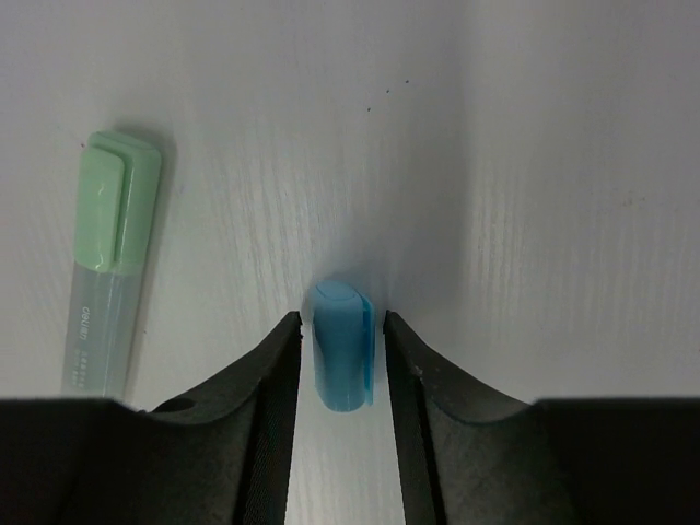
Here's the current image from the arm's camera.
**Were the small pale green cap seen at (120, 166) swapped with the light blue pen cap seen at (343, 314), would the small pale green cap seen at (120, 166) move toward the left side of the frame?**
no

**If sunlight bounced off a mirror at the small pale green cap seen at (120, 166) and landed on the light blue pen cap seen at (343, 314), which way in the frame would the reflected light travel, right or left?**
right

